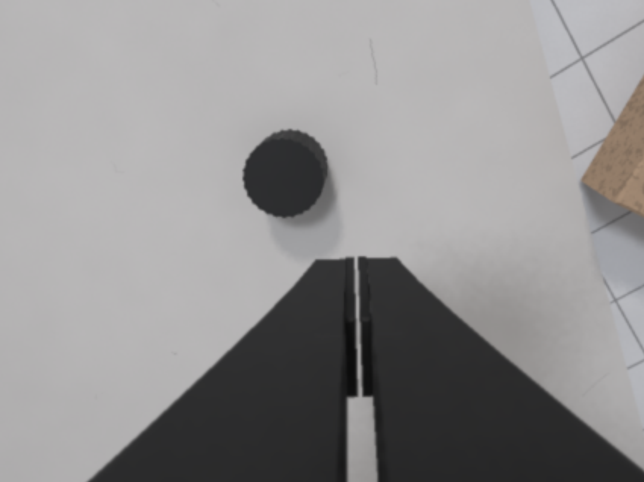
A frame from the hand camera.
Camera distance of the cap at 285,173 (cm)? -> 15.8
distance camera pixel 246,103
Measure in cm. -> 17.0
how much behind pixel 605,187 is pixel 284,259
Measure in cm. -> 3.2
